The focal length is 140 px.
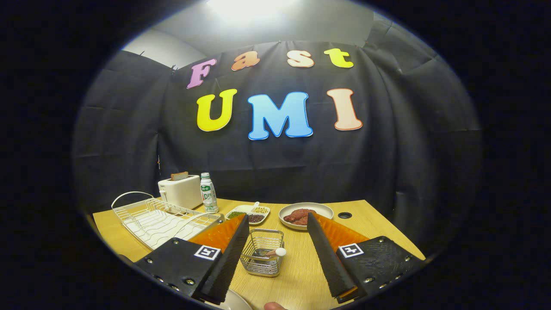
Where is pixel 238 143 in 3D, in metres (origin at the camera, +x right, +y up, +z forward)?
(-0.234, 0.111, 0.769)

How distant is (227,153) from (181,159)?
1.266ft

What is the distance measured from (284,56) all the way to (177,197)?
1151 mm

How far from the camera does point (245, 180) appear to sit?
0.765 meters

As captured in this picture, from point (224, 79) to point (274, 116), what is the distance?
52.4 cm

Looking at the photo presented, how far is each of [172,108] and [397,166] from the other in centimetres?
165.4

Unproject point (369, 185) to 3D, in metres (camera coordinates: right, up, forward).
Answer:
(0.514, -0.164, 0.674)

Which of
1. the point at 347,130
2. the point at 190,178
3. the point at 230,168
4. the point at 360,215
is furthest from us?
the point at 230,168

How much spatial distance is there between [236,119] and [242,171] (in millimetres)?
351

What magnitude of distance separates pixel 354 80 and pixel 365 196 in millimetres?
829

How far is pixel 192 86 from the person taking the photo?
803 mm

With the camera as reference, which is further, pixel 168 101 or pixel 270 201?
pixel 168 101

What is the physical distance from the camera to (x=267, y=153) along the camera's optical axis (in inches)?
29.50

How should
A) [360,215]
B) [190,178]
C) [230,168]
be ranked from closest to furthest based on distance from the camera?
[360,215] < [190,178] < [230,168]

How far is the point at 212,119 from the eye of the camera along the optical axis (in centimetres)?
78.9

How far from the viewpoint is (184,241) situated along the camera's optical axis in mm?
66

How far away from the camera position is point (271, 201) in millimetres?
750

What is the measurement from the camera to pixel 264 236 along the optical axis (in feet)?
1.216

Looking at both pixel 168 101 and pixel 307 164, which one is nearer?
pixel 307 164

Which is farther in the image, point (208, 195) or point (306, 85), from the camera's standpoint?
point (306, 85)

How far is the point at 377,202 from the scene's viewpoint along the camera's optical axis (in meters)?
0.655

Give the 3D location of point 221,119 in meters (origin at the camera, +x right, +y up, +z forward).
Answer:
(-0.357, 0.290, 0.781)

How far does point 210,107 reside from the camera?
2.595 ft
